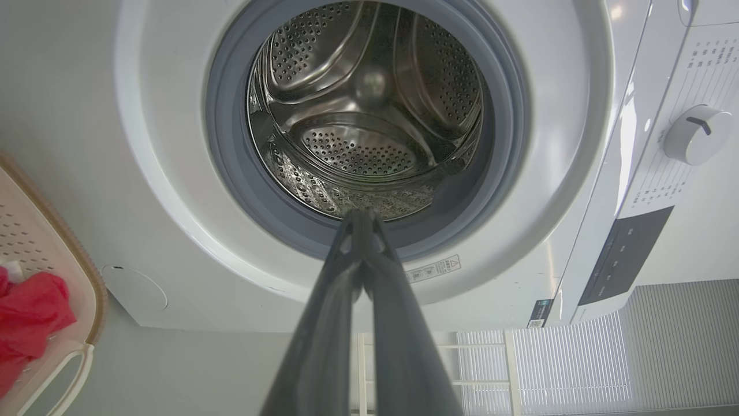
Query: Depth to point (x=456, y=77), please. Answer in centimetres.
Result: 61.0 centimetres
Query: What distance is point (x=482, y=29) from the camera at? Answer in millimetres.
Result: 250 millimetres
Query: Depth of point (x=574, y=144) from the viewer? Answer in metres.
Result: 0.291 metres
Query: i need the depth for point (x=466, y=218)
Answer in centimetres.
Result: 35.1 centimetres
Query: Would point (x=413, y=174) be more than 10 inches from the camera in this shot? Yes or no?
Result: yes
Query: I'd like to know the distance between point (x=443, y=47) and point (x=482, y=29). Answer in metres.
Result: 0.378 metres
